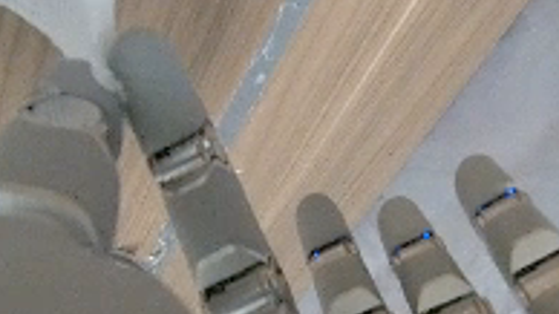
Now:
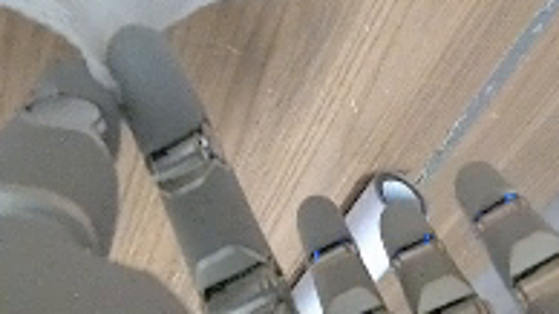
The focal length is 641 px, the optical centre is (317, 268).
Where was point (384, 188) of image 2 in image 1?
hidden
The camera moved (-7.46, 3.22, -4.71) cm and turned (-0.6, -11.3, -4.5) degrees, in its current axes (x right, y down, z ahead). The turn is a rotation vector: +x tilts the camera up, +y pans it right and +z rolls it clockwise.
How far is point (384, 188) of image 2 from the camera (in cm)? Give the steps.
Same point in image 1: hidden, so can't triangulate
Estimated depth: about 34.8 cm
